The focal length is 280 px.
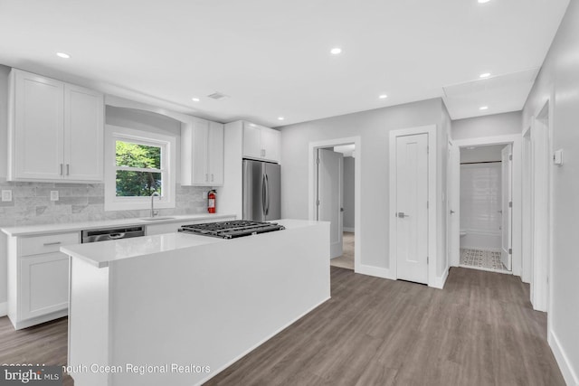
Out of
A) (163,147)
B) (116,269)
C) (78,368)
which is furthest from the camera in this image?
(163,147)

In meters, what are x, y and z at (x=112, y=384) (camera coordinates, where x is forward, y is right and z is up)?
(1.37, -0.86, -0.93)

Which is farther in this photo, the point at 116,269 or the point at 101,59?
the point at 101,59

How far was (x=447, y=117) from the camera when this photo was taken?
4.23 metres

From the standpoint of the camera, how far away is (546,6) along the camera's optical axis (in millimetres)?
1876

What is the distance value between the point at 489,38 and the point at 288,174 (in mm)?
3446

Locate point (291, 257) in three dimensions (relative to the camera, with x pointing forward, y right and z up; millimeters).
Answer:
(2631, 21, -601)

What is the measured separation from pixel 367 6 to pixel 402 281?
11.0ft

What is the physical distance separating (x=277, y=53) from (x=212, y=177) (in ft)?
8.44

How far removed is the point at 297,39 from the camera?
2.30 meters

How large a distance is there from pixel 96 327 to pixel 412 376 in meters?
1.98

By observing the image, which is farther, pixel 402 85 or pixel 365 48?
pixel 402 85

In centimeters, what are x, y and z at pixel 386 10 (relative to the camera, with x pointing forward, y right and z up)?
(193, 67, 125)

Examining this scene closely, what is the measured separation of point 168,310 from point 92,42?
227 cm

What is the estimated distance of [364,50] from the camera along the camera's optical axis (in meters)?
2.46

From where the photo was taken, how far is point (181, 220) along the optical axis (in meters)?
3.74

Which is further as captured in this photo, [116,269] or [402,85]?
[402,85]

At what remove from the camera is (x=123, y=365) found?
1.41 m

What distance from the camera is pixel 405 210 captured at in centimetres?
388

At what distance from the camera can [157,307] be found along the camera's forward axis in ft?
5.12

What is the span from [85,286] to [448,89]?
12.9 ft

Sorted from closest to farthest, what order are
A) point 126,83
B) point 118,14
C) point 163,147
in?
point 118,14 < point 126,83 < point 163,147

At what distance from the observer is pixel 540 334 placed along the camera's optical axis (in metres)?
2.46
